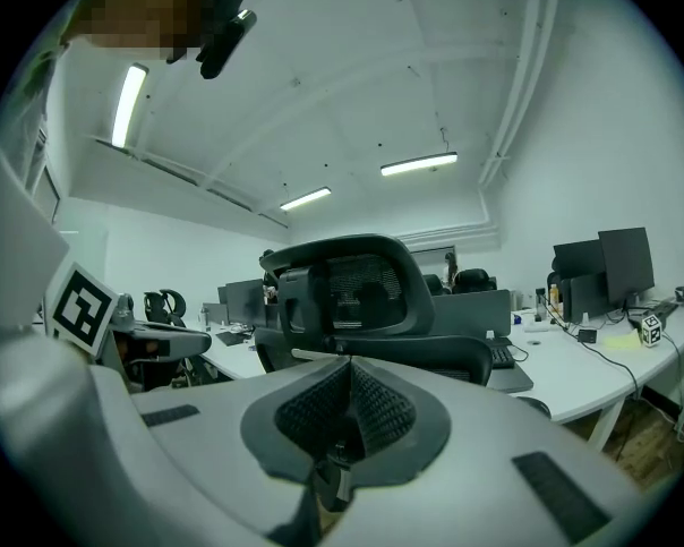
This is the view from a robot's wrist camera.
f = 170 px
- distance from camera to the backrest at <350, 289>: 25.3 cm
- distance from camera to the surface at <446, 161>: 201.7 cm
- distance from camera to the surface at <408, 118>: 186.4 cm
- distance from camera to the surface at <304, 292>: 21.2 cm
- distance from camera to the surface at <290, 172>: 306.1 cm
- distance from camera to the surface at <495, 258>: 275.9 cm
